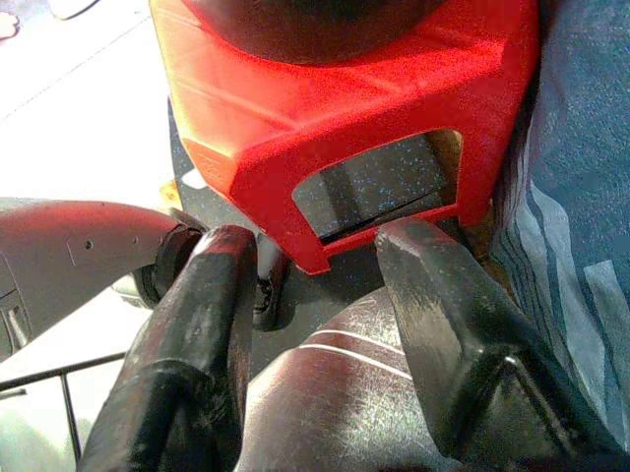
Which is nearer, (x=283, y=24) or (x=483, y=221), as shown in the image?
(x=283, y=24)

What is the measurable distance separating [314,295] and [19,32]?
58.36 inches

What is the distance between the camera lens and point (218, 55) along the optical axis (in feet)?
1.046

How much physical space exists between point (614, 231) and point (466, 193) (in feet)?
0.851

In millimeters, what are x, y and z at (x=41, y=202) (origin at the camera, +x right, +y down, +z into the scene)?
(-174, -18, 253)

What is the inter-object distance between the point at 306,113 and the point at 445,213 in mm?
345

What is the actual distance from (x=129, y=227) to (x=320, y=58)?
19.7 cm

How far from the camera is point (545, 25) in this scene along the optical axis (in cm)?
26.9

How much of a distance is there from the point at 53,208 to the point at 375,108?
226mm

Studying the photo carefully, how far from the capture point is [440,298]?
0.214ft

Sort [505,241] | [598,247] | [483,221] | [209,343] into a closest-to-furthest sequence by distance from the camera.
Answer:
[209,343], [598,247], [505,241], [483,221]

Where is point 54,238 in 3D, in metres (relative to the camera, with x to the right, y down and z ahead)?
(-0.158, 0.005, 0.240)

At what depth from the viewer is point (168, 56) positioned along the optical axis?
324mm

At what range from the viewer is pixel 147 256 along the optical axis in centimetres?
32.6

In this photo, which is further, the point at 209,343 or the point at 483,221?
the point at 483,221

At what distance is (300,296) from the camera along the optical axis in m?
0.717

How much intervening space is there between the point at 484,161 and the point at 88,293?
1.241ft

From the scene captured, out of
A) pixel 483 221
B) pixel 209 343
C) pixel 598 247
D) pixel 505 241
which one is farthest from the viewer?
pixel 483 221

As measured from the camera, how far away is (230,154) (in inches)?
11.77

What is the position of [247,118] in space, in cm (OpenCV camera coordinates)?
(-5.1, -8.6, 30.3)

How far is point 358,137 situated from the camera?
0.310 meters

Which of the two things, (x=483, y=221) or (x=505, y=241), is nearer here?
(x=505, y=241)

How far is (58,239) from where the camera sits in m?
0.243
